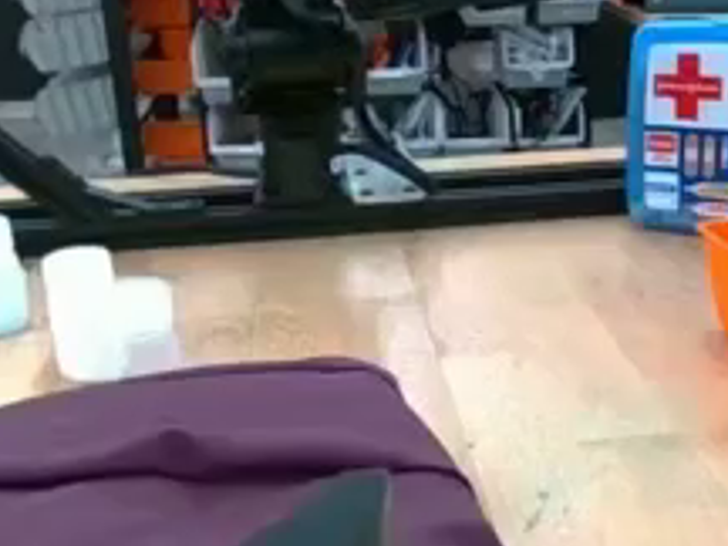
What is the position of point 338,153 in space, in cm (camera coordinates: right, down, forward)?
(-1.5, -8.2, 77.3)

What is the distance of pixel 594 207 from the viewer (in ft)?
2.526

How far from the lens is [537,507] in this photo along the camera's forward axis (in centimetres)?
42.2

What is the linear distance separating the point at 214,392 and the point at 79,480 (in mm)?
59

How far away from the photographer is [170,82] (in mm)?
2973

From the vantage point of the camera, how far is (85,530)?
0.979 feet

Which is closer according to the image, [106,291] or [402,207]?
[106,291]

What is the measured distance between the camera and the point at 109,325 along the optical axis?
1.794ft

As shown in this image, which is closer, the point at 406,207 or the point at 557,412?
the point at 557,412

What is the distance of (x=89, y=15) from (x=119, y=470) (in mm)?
2865

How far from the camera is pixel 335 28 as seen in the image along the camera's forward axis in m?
0.706

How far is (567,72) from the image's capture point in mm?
2551

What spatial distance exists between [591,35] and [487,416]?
2253 millimetres

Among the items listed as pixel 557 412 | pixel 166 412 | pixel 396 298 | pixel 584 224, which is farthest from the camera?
pixel 584 224

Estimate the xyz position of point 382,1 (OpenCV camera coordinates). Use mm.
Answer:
(11, -133, 551)

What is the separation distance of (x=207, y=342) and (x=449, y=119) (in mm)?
2106

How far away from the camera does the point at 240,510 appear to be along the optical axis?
31.4 centimetres

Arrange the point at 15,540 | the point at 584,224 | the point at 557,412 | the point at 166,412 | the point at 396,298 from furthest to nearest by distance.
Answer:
the point at 584,224 > the point at 396,298 > the point at 557,412 > the point at 166,412 > the point at 15,540

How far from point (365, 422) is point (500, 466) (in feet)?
0.392

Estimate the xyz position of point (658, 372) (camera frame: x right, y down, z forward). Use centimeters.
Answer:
(14.4, 4.9, 52.4)

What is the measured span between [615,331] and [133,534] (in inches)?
13.29

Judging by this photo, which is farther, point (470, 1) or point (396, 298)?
point (396, 298)

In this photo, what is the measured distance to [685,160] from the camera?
2.313 ft
